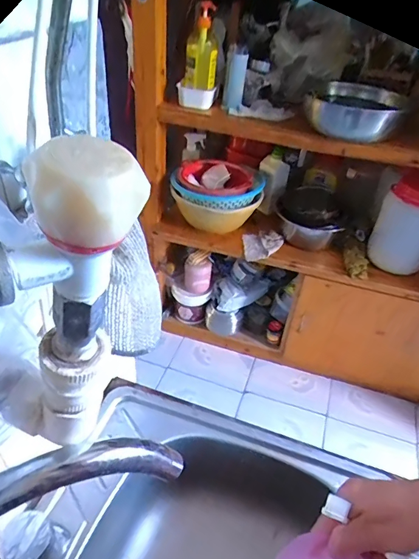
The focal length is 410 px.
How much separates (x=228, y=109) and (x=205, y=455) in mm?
875

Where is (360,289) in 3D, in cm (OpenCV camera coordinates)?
(44.8, 2.9, 120.8)

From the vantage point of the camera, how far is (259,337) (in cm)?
151.5

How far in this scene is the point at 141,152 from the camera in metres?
1.218

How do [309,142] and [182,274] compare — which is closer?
[309,142]

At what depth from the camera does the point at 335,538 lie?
13.44 inches

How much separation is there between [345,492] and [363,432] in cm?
109.5

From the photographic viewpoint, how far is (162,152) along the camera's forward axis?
1.197 m

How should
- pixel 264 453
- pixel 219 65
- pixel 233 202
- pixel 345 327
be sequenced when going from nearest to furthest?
1. pixel 264 453
2. pixel 219 65
3. pixel 233 202
4. pixel 345 327

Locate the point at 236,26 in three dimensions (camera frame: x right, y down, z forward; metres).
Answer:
(0.069, -0.651, 1.044)

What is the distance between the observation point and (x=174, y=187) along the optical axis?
1.226 m

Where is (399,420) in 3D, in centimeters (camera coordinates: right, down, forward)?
(63.6, 47.3, 136.4)

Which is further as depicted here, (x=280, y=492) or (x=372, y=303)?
(x=372, y=303)

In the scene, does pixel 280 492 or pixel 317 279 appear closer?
pixel 280 492

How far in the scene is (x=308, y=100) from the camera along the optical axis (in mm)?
1010

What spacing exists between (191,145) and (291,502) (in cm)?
109.3

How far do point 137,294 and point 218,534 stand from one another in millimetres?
477

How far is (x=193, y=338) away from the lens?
5.096ft

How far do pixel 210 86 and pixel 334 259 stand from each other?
61.3cm

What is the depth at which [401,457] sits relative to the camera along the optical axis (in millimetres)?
1289

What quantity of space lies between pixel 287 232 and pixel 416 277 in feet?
1.318

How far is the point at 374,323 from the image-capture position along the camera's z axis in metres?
1.269

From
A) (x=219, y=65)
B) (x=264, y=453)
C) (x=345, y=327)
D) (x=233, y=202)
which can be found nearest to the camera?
(x=264, y=453)
